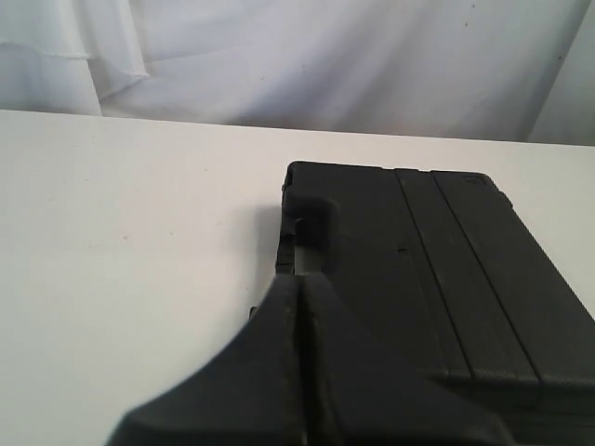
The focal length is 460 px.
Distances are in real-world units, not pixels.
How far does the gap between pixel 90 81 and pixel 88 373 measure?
1.928ft

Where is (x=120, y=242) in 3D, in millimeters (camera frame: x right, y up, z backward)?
(-166, -38, -435)

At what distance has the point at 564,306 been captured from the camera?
1.013 ft

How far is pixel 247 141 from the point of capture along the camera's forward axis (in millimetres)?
642

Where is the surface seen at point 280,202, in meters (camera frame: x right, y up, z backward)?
(-0.018, 0.000, -0.513)

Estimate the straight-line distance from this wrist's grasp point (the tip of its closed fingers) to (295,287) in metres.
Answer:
0.019

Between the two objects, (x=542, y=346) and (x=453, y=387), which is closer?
(x=453, y=387)

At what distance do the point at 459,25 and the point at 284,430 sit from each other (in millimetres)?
836

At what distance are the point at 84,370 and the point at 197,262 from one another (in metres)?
0.130

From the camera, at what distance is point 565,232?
492mm

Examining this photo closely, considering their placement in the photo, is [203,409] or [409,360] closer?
[203,409]

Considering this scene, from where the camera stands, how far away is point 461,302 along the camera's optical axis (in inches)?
12.03

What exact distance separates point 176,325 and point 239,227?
0.452ft

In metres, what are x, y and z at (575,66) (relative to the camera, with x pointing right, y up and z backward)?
(0.488, 0.237, -0.805)

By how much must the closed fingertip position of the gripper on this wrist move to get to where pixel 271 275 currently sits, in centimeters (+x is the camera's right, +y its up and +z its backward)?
(-2.4, -3.3, -28.7)

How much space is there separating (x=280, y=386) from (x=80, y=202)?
48.2 centimetres

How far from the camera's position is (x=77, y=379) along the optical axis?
310 millimetres

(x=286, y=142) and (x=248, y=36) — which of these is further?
(x=248, y=36)

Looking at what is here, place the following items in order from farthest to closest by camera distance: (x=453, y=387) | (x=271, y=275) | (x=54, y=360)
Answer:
1. (x=271, y=275)
2. (x=54, y=360)
3. (x=453, y=387)

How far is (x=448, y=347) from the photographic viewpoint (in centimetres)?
27.1

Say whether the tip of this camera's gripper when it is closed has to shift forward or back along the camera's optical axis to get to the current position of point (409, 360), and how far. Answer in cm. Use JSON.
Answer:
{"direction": "forward", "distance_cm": 14.0}

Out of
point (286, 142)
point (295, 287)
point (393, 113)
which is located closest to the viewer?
point (295, 287)

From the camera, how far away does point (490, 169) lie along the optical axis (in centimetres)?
60.9

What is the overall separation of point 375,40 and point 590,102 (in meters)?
0.406

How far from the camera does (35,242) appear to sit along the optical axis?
16.83 inches

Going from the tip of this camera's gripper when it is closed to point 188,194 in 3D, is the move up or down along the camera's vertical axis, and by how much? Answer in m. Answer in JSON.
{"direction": "up", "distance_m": 0.041}

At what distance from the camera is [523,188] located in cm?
57.1
